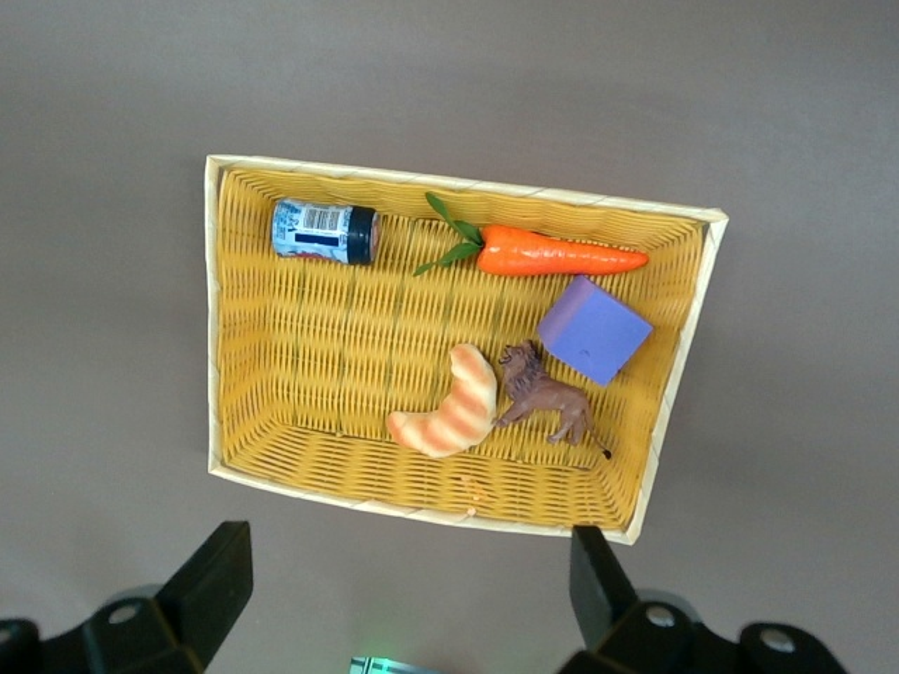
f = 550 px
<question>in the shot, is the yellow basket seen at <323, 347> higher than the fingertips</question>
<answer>Yes.</answer>
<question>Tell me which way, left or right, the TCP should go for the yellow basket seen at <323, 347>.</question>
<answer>Looks like left.</answer>
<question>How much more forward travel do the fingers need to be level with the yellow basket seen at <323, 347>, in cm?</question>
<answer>34.8 cm more.</answer>
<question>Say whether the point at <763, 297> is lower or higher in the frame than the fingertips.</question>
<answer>In the frame, the point at <763, 297> appears higher than the fingertips.</answer>
